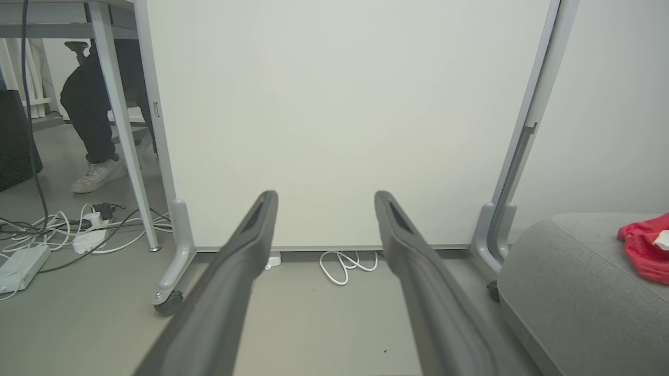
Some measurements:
<question>what depth is the spot at (345, 34) at
Roughly is fine.</question>
<answer>603 mm</answer>
<question>what depth is the spot at (229, 198) at
Roughly is fine.</question>
<answer>742 mm</answer>
<question>what depth is the spot at (481, 199) at
Roughly is fine.</question>
<answer>816 mm</answer>
<question>what depth is the spot at (432, 74) at
Roughly is fine.</question>
<answer>654 mm</answer>
